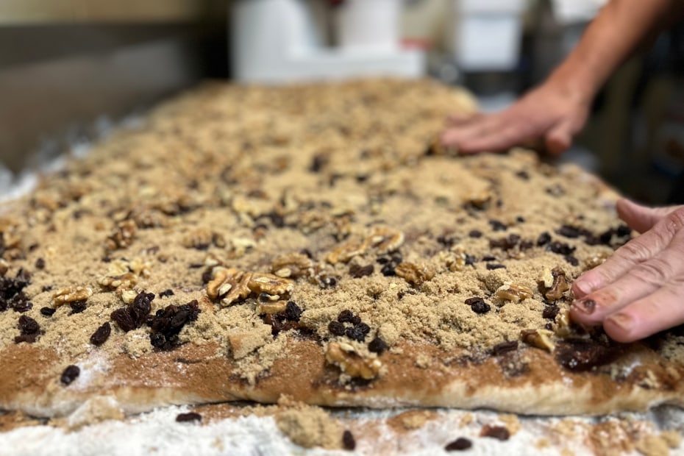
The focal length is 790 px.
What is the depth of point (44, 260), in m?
0.463
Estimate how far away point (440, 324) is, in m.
0.398
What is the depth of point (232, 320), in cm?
40.6
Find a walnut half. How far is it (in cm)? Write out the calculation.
Pixel: (352, 361)
Opposite edges: (327, 349), (378, 373)
Apparent size = sqrt((378 - 327)^2 + (373 - 349)^2) = 56 px
True size ≈ 2.7 cm
Distance = focal length * true size / apparent size = 790 * 2.7 / 56 = 38.1 cm
